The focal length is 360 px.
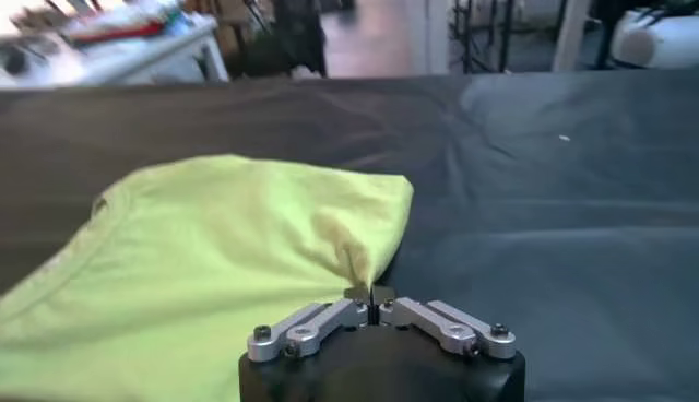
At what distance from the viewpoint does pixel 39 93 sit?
72.8cm

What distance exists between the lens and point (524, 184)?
0.312 m

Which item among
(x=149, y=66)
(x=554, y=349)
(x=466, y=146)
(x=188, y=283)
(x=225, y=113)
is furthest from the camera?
(x=149, y=66)

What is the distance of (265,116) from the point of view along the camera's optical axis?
19.20 inches

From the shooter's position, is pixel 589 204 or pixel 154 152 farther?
pixel 154 152

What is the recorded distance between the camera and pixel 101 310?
0.252 m

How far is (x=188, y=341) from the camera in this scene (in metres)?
0.244

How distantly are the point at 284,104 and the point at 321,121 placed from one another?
88mm

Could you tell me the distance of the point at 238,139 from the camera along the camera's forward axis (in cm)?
44.8

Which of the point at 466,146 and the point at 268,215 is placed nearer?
the point at 268,215

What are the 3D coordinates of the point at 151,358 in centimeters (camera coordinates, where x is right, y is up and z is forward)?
(-13.3, -10.1, 23.6)

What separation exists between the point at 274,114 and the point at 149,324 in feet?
1.043

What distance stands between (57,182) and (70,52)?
82.5cm

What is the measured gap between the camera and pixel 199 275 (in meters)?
0.269

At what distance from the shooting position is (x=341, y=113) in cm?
46.2

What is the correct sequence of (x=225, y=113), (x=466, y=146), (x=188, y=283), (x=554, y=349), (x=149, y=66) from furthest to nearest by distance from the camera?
(x=149, y=66)
(x=225, y=113)
(x=466, y=146)
(x=188, y=283)
(x=554, y=349)

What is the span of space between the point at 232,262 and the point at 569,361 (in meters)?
0.224

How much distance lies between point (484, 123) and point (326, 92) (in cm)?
23.5

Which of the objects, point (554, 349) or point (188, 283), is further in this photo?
point (188, 283)

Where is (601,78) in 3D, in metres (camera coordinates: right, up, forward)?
(0.307, 0.158, 0.438)

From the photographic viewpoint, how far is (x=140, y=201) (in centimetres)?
33.5

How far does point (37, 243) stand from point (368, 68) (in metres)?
2.856

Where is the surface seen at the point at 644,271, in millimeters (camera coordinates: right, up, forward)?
(190, -42, 231)
